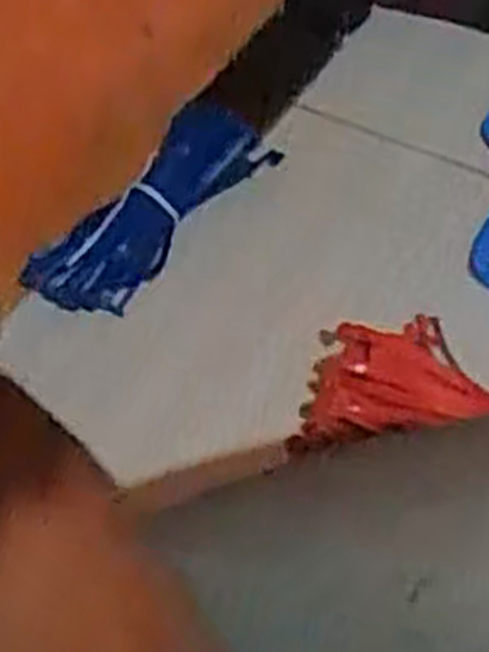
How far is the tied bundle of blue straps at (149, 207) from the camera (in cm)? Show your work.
Endpoints: (56, 307), (245, 122)
Real size ≈ 22.1 cm
Apparent size = √((245 - 56)² + (307 - 122)²) = 264 px
Focal length ≈ 1140 px
Depth = focal length · real size / apparent size = 1140 · 22.1 / 264 = 95.4 cm
